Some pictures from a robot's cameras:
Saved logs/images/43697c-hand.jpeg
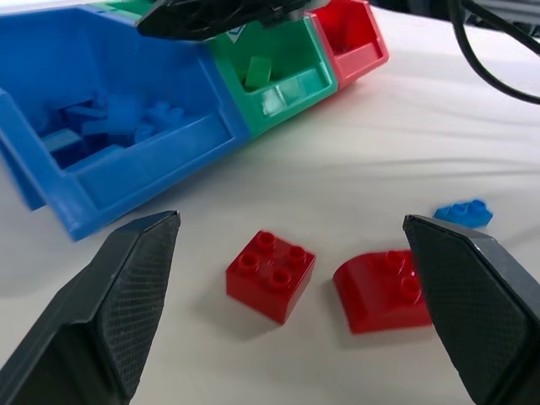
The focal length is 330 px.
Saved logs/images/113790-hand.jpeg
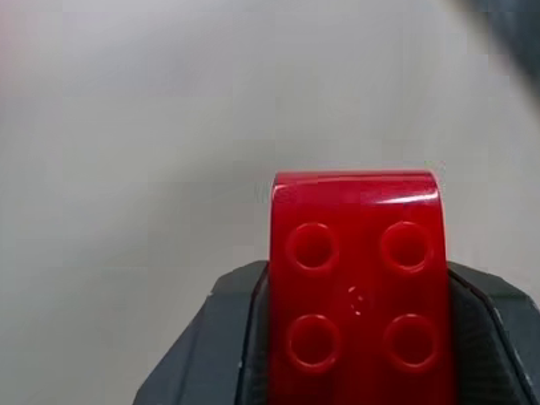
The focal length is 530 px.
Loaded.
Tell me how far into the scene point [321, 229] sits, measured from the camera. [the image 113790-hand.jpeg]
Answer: The depth at point [321, 229] is 8.5cm.
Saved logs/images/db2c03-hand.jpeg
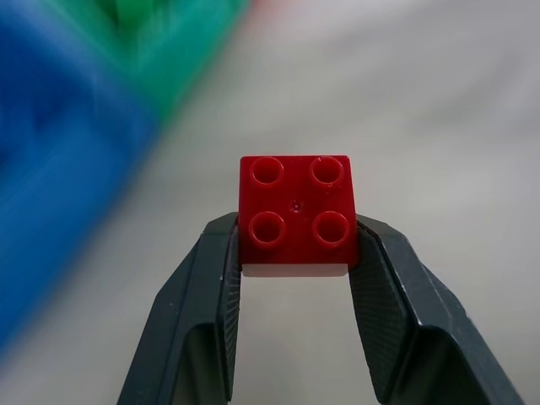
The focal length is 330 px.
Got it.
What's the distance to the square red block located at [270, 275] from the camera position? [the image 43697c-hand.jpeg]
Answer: Judging by eye, the square red block located at [270, 275] is 14.3cm from the camera.
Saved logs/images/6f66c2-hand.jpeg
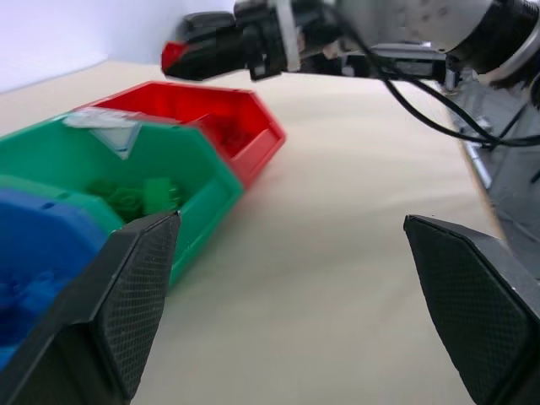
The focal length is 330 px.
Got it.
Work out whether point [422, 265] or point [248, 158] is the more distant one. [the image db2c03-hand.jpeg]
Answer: Depth comparison of point [422, 265] and point [248, 158]: the farther is point [248, 158].
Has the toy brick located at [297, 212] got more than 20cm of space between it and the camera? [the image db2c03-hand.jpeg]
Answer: Nope.
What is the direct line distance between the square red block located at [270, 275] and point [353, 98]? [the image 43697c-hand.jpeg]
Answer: The vector from the square red block located at [270, 275] to point [353, 98] has a length of 25.3cm.
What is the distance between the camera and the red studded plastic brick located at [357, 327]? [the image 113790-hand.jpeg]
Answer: The red studded plastic brick located at [357, 327] sits 7.9cm from the camera.
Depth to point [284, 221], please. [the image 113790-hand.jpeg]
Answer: Along the camera's viewing axis, point [284, 221] is 8.8cm out.
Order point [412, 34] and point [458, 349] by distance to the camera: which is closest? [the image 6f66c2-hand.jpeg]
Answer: The nearer to the camera, of point [412, 34] and point [458, 349], is point [458, 349].
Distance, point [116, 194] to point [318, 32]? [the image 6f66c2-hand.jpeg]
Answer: distance from point [116, 194] to point [318, 32] is roughly 20.8cm
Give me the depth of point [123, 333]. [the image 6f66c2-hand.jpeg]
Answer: Point [123, 333] is at a depth of 6.4cm.
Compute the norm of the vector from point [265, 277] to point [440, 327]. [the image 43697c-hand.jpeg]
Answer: Taking depth into account, point [265, 277] and point [440, 327] are 7.8cm apart.
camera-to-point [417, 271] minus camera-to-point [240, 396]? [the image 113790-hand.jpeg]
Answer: The difference in camera distance, point [417, 271] minus point [240, 396], is 2.1cm.
